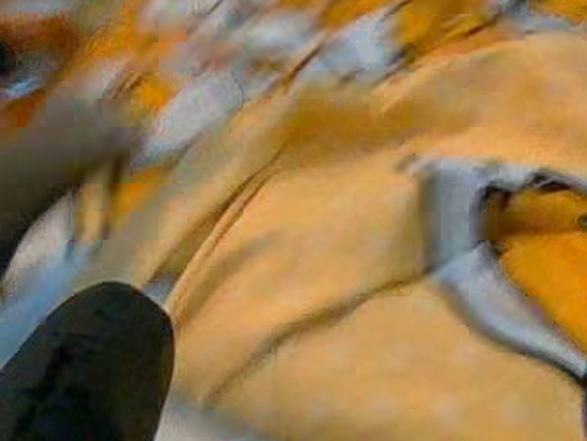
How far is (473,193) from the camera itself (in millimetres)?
343

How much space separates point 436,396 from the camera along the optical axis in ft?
0.952

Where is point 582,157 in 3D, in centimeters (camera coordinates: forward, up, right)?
(39.9, 3.6, 16.6)

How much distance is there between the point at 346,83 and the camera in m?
0.446

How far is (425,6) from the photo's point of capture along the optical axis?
667mm

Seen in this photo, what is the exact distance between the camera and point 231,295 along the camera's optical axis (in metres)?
0.333

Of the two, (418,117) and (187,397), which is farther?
(418,117)

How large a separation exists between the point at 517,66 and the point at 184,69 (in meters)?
0.316

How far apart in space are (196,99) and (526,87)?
0.251 m

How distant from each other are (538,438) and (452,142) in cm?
21.4

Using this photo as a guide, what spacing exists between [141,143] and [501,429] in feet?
0.975

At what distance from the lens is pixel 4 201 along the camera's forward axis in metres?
0.439

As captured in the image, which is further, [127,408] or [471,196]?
[471,196]

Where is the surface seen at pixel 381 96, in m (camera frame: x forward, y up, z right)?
(0.449, 0.077, 0.056)

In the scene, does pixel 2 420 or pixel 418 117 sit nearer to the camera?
pixel 2 420

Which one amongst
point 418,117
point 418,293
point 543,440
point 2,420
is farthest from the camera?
point 418,117

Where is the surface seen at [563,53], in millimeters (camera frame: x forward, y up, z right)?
(426, 101, 164)

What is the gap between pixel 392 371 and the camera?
29.9 centimetres

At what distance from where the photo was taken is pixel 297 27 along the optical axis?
2.274ft

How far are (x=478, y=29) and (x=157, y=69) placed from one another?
290 mm

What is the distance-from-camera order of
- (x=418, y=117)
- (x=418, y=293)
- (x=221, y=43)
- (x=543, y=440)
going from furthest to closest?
(x=221, y=43), (x=418, y=117), (x=418, y=293), (x=543, y=440)

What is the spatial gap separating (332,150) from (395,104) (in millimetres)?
55

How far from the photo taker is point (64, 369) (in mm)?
77
